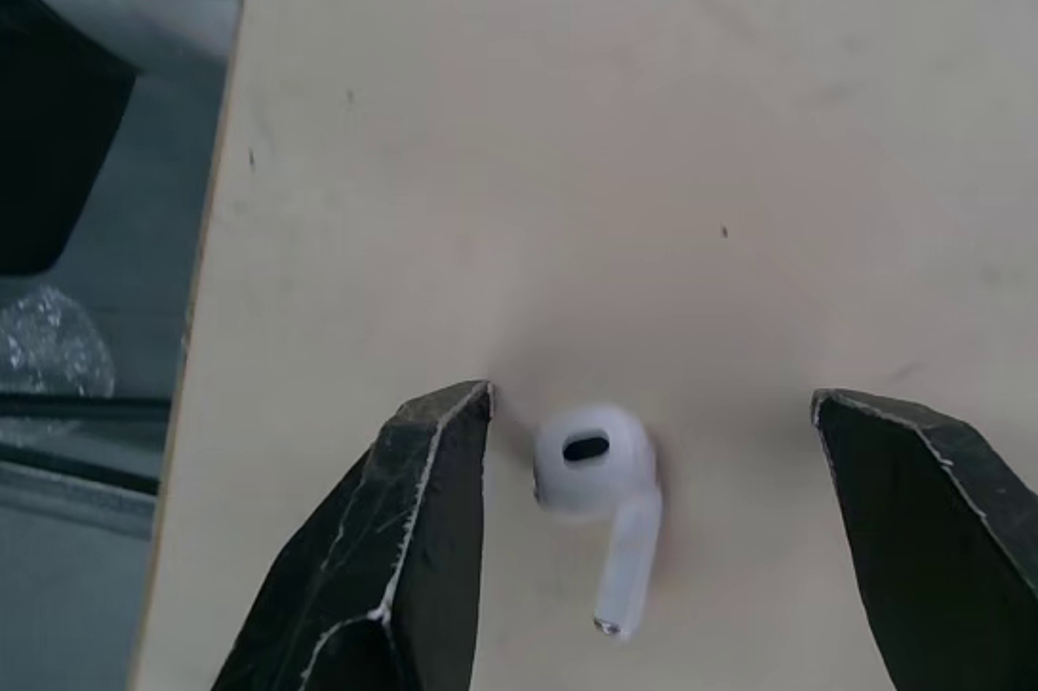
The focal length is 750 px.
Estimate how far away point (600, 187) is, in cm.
10.4
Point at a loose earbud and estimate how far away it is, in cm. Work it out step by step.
Position in the image: (593, 492)
Edges: (585, 406), (620, 639)
Span in the image = sqrt((620 - 585)^2 + (639 - 406)^2) = 236 px
True span: about 3.1 cm
Depth = focal length * true span / span in the image = 750 * 3.1 / 236 = 9.9 cm
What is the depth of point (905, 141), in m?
0.103
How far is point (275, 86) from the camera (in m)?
0.106
